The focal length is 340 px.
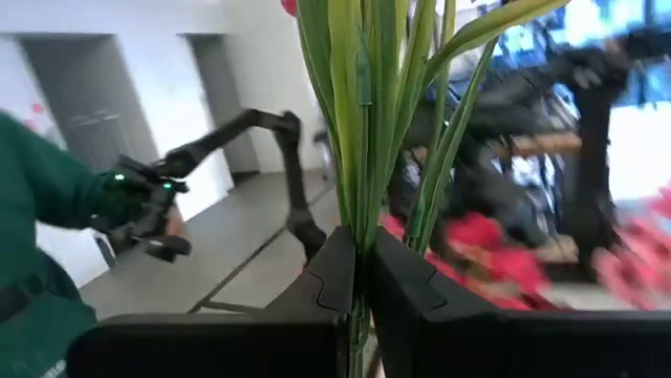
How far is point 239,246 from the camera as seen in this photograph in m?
3.193

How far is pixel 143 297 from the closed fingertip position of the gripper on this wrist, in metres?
3.070

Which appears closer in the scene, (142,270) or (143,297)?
(143,297)

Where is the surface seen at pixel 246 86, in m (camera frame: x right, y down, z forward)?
(-1.164, -1.340, 4.556)

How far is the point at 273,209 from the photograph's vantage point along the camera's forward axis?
12.944 ft

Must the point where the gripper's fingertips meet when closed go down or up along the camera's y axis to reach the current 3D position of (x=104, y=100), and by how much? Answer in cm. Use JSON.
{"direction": "up", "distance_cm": 89.7}

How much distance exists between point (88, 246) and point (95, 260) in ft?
0.506

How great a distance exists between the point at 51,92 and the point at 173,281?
2.090 metres

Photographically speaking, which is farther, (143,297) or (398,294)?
(143,297)

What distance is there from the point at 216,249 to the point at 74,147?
1.670m

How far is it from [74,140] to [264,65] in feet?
7.447

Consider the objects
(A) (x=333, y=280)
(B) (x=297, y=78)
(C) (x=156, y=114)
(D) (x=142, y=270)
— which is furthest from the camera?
(B) (x=297, y=78)

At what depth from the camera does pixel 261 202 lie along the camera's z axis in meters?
4.262

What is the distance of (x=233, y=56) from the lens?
14.713 feet

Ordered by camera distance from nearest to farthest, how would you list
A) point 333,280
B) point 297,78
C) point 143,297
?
point 333,280 → point 143,297 → point 297,78

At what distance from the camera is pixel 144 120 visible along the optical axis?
365.2 cm

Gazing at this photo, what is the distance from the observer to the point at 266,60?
439.0cm

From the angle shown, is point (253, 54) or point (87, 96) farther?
point (253, 54)

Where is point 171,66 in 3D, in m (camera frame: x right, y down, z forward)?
(-1.848, -1.367, 3.860)

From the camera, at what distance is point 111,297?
108.09 inches

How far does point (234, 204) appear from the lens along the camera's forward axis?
174.25 inches

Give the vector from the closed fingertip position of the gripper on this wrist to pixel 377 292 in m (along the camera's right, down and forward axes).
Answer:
(0.001, 0.008, -0.021)

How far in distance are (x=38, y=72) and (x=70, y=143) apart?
64.6 centimetres

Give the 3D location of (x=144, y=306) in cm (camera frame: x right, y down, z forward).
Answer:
(-142.0, 88.6, 253.6)

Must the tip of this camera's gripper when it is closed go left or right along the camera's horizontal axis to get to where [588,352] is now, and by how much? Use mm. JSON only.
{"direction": "right", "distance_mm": 16}

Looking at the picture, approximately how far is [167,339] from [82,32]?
4130mm

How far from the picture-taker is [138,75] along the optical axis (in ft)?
11.655
